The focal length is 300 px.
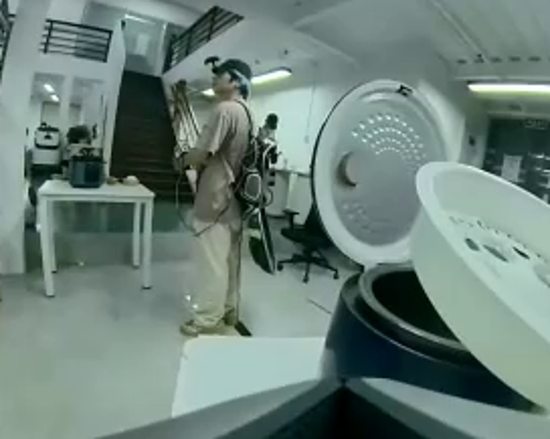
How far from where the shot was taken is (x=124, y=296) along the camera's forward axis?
2221 millimetres

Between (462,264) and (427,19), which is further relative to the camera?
(427,19)

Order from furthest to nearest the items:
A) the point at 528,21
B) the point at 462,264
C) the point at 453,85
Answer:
1. the point at 453,85
2. the point at 528,21
3. the point at 462,264

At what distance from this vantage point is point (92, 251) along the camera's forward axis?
2748mm

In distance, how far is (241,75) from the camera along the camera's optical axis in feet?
5.369

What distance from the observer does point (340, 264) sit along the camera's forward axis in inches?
136.69

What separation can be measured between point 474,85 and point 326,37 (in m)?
1.833

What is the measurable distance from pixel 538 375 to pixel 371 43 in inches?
163.36

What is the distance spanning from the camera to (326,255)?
3598 mm

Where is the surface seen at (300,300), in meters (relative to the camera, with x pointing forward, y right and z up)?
(2.502, 0.200, -0.679)

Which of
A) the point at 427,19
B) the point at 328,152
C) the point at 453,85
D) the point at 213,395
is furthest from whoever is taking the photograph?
the point at 453,85

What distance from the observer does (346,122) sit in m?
0.367

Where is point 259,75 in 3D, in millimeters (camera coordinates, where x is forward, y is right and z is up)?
(4756, -298, 2318)

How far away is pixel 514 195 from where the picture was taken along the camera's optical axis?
227 millimetres

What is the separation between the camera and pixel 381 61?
3.483 metres

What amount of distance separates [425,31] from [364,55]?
1.031m

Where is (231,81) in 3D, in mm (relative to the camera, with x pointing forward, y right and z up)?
(1628, -255, 753)

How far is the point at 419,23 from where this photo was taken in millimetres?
2622

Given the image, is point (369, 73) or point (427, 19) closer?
point (427, 19)

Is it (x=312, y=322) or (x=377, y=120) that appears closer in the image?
(x=377, y=120)

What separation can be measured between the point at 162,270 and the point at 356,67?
3.432 m

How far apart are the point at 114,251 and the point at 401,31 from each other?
376.0 centimetres

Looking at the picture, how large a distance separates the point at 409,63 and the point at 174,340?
11.970 feet
